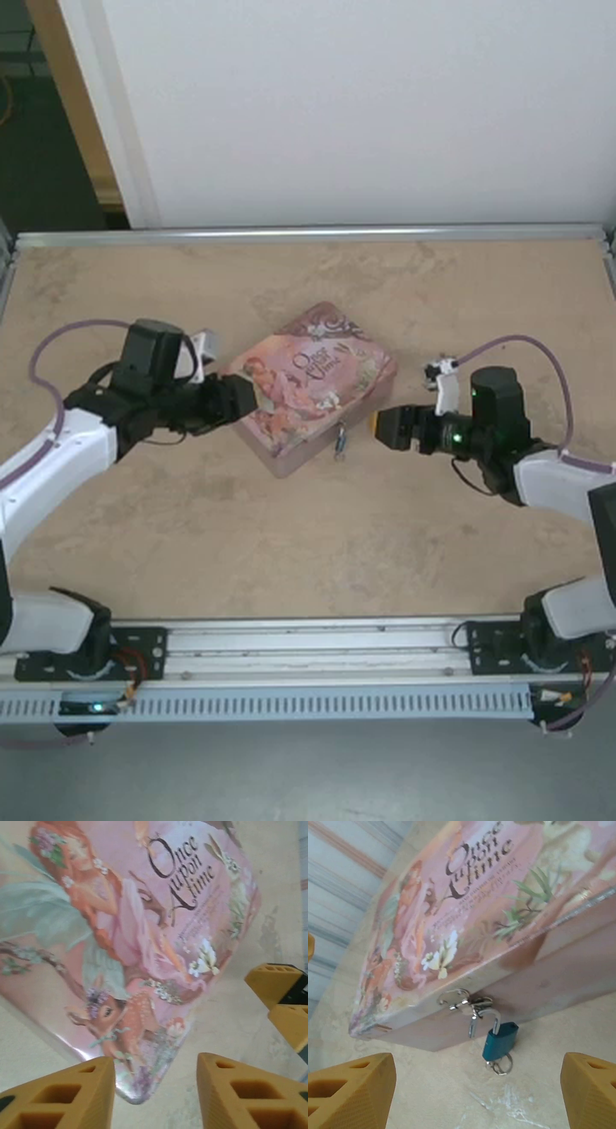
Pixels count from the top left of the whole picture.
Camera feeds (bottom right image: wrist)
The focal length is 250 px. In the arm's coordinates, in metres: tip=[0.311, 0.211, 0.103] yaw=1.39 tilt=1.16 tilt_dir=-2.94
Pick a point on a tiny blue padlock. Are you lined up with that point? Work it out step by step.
Tiny blue padlock: pixel (500, 1040)
Going straight down, the gripper lands at: (577, 1090)
Gap right in the picture ≈ -0.039 m
Gap up in the picture ≈ 0.031 m
Picture right, in the arm's axes = (cos(yaw), sin(yaw)) = (cos(1.39), sin(1.39)) = (0.180, 0.984)
Picture up, in the arm's axes = (-sin(yaw), cos(yaw)) = (-0.984, 0.180)
Move = gap right * picture right + gap up * picture up = -0.039 * (0.180, 0.984) + 0.031 * (-0.984, 0.180) = (-0.038, -0.033) m
Target = tip + move = (0.311, 0.211) + (-0.038, -0.033) = (0.273, 0.178) m
Length of the move = sqrt((-0.038)^2 + (-0.033)^2) = 0.050 m
Lined up (within 0.02 m)? 0.050 >= 0.02, so no
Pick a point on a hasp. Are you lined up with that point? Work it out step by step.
Hasp: pixel (458, 999)
Going straight down, the gripper lands at: (577, 1090)
Gap right in the picture ≈ -0.033 m
Gap up in the picture ≈ 0.044 m
Picture right, in the arm's axes = (cos(yaw), sin(yaw)) = (cos(1.39), sin(1.39)) = (0.180, 0.984)
Picture up, in the arm's axes = (-sin(yaw), cos(yaw)) = (-0.984, 0.180)
Move = gap right * picture right + gap up * picture up = -0.033 * (0.180, 0.984) + 0.044 * (-0.984, 0.180) = (-0.049, -0.025) m
Target = tip + move = (0.311, 0.211) + (-0.049, -0.025) = (0.262, 0.186) m
Length of the move = sqrt((-0.049)^2 + (-0.025)^2) = 0.055 m
Lined up (within 0.02 m)? 0.055 >= 0.02, so no
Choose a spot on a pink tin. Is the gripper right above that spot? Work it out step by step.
Pink tin: pixel (484, 917)
Going straight down, the gripper lands at: (577, 1090)
Gap right in the picture ≈ 0.000 m
Gap up in the picture ≈ 0.077 m
Picture right, in the arm's axes = (cos(yaw), sin(yaw)) = (cos(1.39), sin(1.39)) = (0.180, 0.984)
Picture up, in the arm's axes = (-sin(yaw), cos(yaw)) = (-0.984, 0.180)
Move = gap right * picture right + gap up * picture up = 0.000 * (0.180, 0.984) + 0.077 * (-0.984, 0.180) = (-0.076, 0.014) m
Target = tip + move = (0.311, 0.211) + (-0.076, 0.014) = (0.235, 0.225) m
Length of the move = sqrt((-0.076)^2 + 0.014^2) = 0.077 m
Lined up (within 0.02 m)? 0.077 >= 0.02, so no
